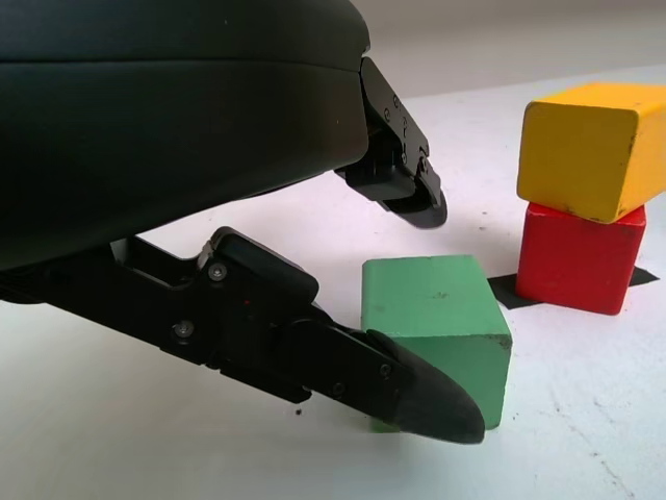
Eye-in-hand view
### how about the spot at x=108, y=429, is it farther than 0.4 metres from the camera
no

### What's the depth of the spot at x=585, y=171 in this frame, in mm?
163

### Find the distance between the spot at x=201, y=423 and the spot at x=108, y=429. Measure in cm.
3.9

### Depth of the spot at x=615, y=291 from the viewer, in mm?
181

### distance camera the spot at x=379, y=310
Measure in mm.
136

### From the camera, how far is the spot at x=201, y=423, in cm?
16.0

